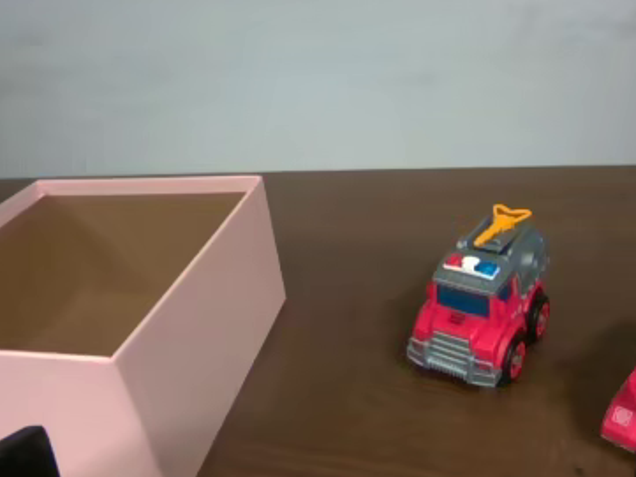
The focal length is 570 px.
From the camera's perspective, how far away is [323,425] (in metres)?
0.32

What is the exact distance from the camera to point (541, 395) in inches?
12.30

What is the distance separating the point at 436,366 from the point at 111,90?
53.6 centimetres

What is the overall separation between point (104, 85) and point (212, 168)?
157mm

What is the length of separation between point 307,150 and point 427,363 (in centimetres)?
37.9

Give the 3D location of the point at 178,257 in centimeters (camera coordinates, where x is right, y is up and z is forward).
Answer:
(-10.5, -1.5, 43.5)

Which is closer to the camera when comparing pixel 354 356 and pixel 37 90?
pixel 354 356

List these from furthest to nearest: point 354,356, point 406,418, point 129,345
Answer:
point 354,356 > point 406,418 > point 129,345

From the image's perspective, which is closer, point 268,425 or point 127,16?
point 268,425

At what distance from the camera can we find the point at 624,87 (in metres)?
0.53

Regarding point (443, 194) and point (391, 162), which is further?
point (391, 162)

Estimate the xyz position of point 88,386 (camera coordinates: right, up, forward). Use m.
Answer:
(-0.095, -0.061, 0.238)

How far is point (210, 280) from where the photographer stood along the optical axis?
1.010 feet

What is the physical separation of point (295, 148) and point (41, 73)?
1.060 ft

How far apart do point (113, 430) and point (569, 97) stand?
497 millimetres

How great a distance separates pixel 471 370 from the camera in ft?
1.01

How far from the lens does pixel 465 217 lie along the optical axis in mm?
501

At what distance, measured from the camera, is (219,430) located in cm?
32.2

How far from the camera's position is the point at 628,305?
14.54 inches

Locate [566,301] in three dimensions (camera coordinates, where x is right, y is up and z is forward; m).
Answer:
(0.169, -0.043, 0.381)

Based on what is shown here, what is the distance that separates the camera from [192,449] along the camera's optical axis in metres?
0.29

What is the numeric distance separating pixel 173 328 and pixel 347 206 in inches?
11.92

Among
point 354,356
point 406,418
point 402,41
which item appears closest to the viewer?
point 406,418
